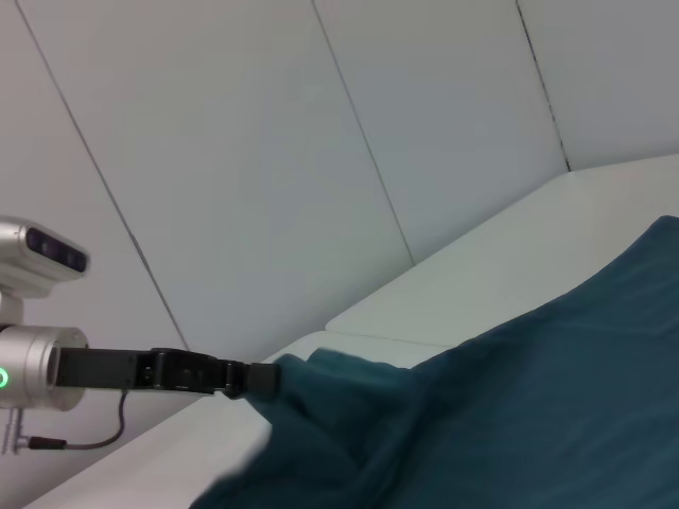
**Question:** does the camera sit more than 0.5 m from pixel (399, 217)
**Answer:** Yes

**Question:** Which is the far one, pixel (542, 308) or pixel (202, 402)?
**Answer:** Pixel (202, 402)

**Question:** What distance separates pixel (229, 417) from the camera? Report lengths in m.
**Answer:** Roughly 0.735 m

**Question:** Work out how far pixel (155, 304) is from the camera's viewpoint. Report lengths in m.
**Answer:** Roughly 0.848 m

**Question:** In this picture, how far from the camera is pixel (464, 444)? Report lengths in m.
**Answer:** Roughly 0.470 m

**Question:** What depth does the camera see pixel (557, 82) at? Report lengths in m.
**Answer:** Roughly 1.147 m

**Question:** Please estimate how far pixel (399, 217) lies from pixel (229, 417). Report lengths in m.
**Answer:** Roughly 0.455 m

